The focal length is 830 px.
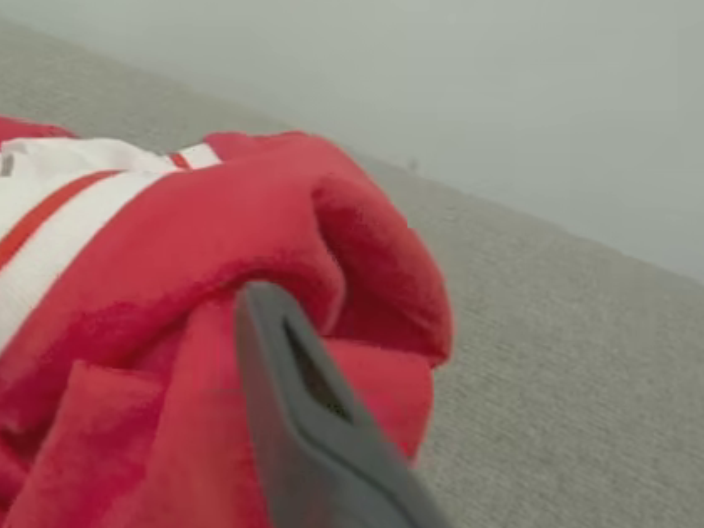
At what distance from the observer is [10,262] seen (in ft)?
0.420

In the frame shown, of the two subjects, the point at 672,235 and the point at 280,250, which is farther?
the point at 672,235

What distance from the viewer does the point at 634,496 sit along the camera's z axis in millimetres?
262

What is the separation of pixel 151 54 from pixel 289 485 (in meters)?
0.578

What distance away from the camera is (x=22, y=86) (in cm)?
34.8

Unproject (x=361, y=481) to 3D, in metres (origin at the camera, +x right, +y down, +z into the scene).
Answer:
(0.001, 0.021, 0.083)

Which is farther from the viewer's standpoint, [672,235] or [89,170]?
[672,235]

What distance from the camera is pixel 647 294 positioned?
359 mm

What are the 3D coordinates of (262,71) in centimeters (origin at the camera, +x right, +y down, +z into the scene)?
(-6.4, -14.1, 60.5)

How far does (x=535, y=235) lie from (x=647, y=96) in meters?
0.222

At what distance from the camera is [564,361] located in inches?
11.95

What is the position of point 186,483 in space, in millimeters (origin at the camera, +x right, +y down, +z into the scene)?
(-24, 33, 122)

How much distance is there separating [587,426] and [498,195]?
340mm

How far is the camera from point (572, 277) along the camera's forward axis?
13.84 inches

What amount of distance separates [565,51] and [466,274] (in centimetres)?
27.0

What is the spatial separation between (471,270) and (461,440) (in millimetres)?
90

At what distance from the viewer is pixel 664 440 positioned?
11.28 inches

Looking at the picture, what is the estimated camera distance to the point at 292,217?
141 millimetres

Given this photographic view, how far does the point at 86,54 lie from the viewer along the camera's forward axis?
1.307 feet

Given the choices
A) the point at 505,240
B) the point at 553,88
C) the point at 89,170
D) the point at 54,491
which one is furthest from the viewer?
the point at 553,88

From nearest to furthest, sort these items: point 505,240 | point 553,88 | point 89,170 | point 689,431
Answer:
point 89,170 < point 689,431 < point 505,240 < point 553,88

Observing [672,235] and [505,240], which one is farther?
[672,235]

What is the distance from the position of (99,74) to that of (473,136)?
285 mm
